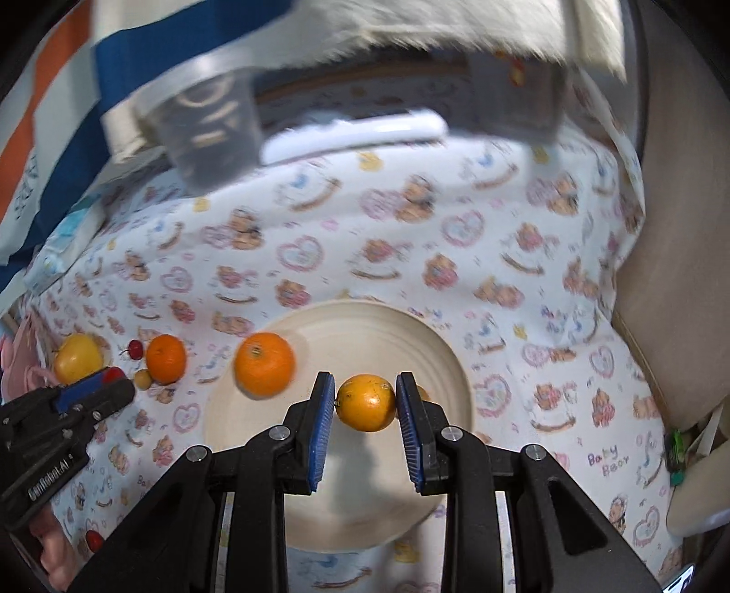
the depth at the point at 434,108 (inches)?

Somewhere near 8.6 inches.

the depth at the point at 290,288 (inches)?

Somewhere near 9.4 inches.

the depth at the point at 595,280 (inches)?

Somewhere near 8.7 inches.

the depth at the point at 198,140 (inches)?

Somewhere near 5.9 inches.

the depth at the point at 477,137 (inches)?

Somewhere near 6.7 inches.

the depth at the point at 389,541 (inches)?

Somewhere near 4.4 inches.

